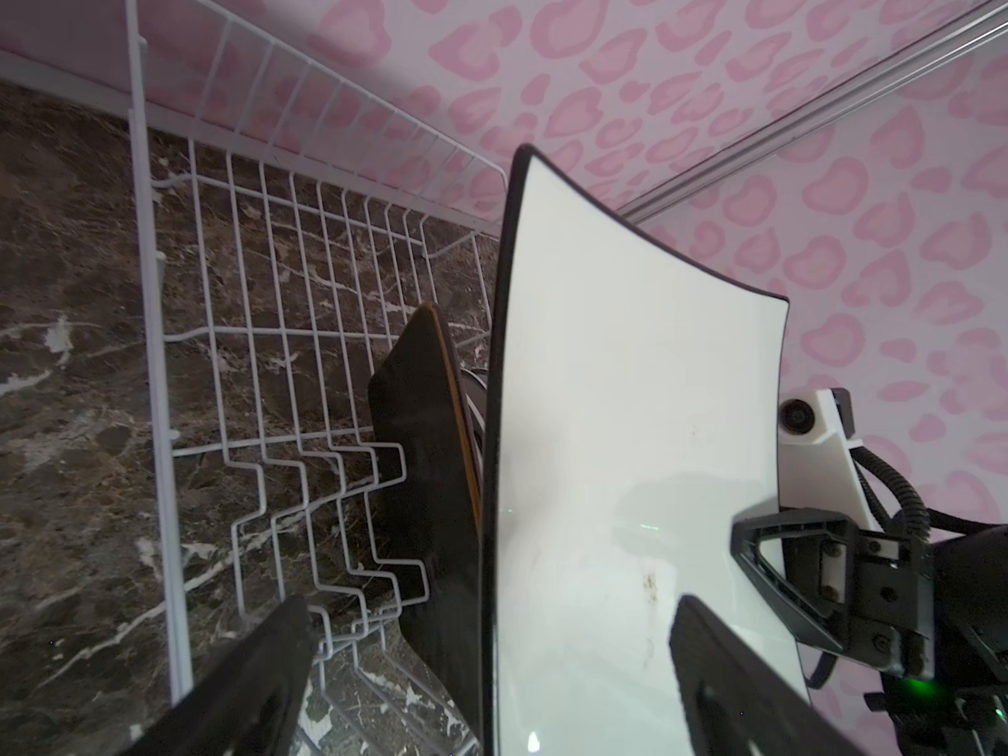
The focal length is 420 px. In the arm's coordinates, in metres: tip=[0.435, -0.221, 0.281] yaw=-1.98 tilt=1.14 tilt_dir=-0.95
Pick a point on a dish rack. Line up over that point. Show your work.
Dish rack: at (292, 269)
Spot straight below the gripper: (147, 600)
Error right in the image ≈ 0.038 m
Error up in the image ≈ 0.249 m
Image right, in the arm's axes = (cos(yaw), sin(yaw)) = (cos(-1.98), sin(-1.98)) = (-0.398, -0.917)
Image up, in the arm's axes = (-sin(yaw), cos(yaw)) = (0.917, -0.398)
Move = error right * image right + error up * image up = 0.038 * (-0.398, -0.917) + 0.249 * (0.917, -0.398) = (0.213, -0.134) m
Goal = tip + move = (0.435, -0.221) + (0.213, -0.134) = (0.648, -0.355) m
Length of the move = sqrt(0.213^2 + (-0.134)^2) = 0.252 m
Lined up to begin with (within 0.02 m)? 0.252 >= 0.02, so no
